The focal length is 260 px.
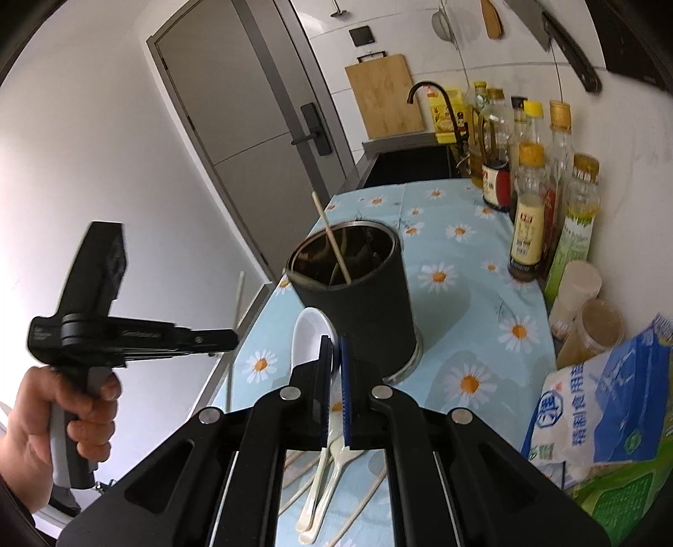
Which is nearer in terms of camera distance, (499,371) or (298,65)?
(499,371)

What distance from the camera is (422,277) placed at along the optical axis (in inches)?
15.61

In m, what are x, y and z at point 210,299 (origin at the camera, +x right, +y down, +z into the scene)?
(-0.801, 0.134, 1.551)

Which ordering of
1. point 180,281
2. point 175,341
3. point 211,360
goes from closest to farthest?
point 175,341 < point 180,281 < point 211,360

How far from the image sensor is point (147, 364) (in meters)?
1.08

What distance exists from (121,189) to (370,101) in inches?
51.09

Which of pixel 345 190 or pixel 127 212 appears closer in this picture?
pixel 345 190

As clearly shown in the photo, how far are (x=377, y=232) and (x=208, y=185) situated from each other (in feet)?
5.25

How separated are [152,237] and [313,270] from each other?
4.413ft

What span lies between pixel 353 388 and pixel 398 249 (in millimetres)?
148

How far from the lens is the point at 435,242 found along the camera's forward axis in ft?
1.48

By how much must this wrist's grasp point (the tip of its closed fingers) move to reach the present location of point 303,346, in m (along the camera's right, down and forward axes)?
(-0.018, 0.001, 0.011)

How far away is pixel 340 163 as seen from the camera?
1200 mm

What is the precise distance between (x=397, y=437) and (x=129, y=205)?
4.962 feet

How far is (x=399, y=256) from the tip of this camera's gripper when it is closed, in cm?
11.3

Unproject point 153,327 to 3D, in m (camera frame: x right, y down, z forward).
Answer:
(-0.116, 0.031, 0.135)

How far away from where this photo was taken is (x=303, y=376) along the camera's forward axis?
0.09 m

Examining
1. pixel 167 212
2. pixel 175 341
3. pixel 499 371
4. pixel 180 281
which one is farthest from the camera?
pixel 180 281

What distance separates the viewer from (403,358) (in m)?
0.28

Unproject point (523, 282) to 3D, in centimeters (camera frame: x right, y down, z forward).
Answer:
(28.4, 0.5, 31.0)

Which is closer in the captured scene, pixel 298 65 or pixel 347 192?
pixel 347 192

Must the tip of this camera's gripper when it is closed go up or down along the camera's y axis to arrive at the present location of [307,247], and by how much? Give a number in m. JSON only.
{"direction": "up", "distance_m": 0.069}

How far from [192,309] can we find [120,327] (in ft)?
4.92

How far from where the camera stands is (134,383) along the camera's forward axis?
0.97 metres

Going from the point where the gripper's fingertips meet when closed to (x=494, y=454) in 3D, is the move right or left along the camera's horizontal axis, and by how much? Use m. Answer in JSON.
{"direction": "right", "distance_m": 0.043}

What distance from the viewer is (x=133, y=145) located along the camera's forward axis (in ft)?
3.14

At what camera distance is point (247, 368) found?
37.3cm
